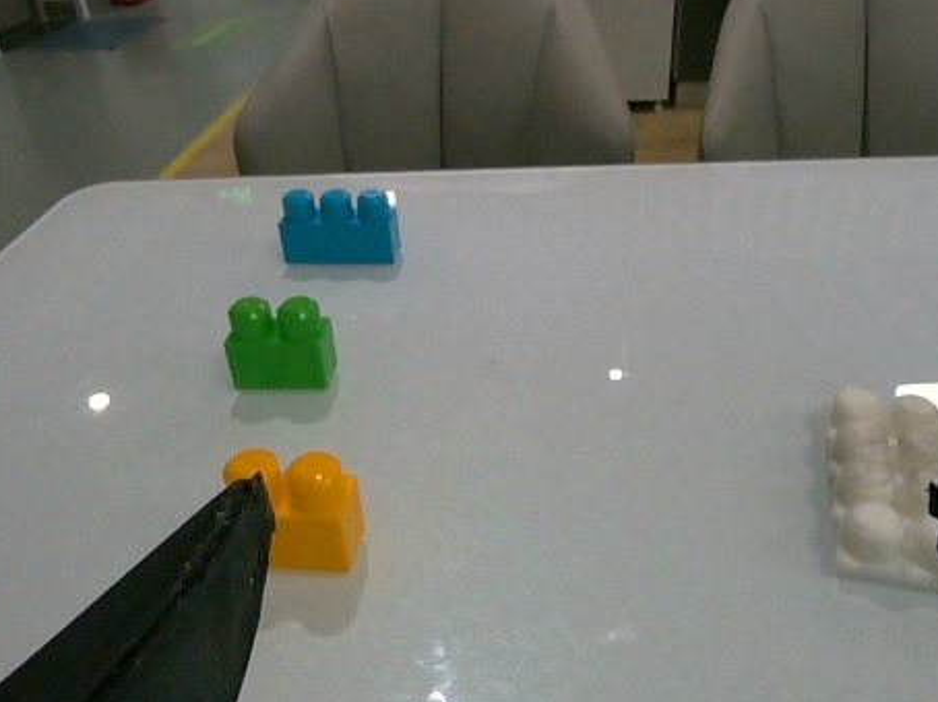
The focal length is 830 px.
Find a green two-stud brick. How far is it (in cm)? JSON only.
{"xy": [282, 347], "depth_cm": 53.1}
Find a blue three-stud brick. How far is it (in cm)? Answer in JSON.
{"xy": [337, 226], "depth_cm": 68.5}
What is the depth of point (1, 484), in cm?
48.5
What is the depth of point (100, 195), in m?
0.88
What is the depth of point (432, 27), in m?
1.04
